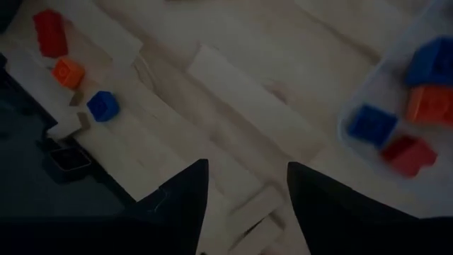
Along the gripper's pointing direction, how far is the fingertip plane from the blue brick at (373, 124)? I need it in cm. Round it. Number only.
11

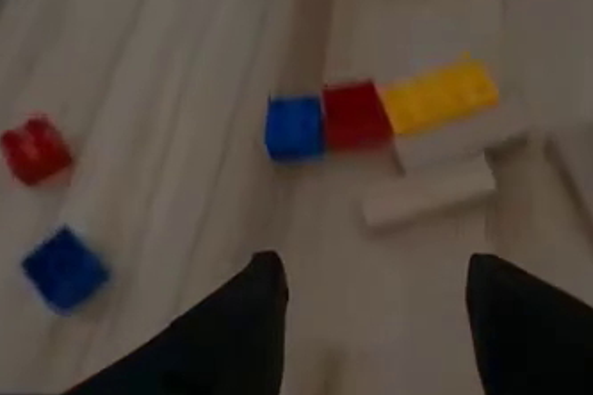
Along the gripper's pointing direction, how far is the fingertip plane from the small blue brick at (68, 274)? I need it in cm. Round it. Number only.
17

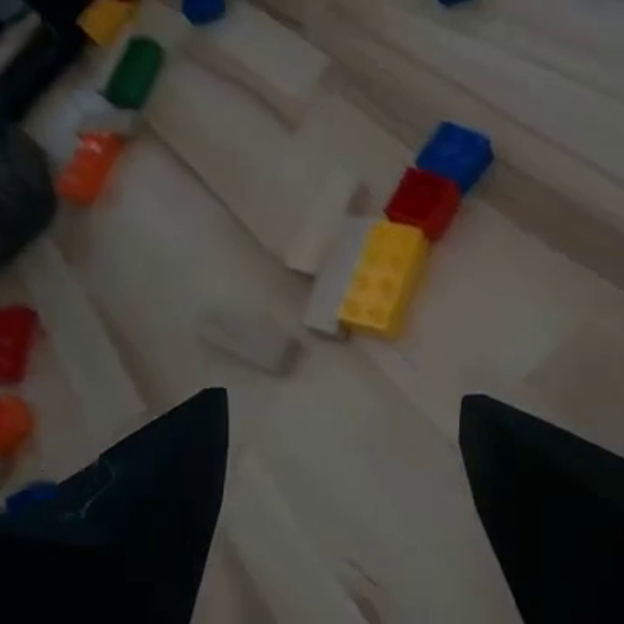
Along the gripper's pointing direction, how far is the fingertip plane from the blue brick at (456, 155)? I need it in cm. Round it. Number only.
24

